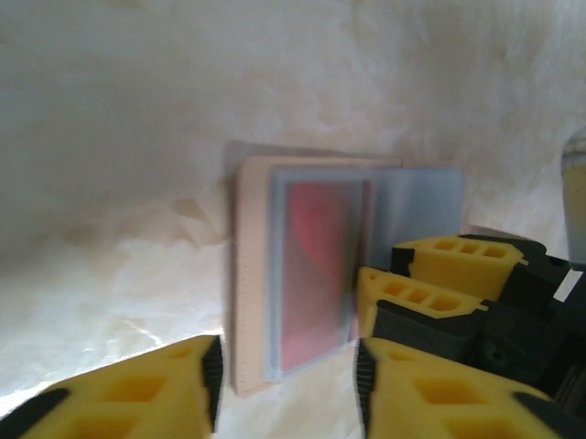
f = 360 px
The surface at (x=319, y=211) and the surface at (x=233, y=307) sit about 56 mm from each other.
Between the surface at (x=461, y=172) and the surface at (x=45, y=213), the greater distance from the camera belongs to the surface at (x=461, y=172).
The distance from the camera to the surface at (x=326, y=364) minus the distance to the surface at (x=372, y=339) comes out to 102 mm.
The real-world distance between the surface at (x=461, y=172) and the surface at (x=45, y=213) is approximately 224 mm.
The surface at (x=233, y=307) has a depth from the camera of 152 mm.
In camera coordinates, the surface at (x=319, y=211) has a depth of 161 mm.
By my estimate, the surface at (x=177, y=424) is 60 mm from the camera.
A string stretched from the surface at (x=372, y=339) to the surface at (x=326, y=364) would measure 113 mm.
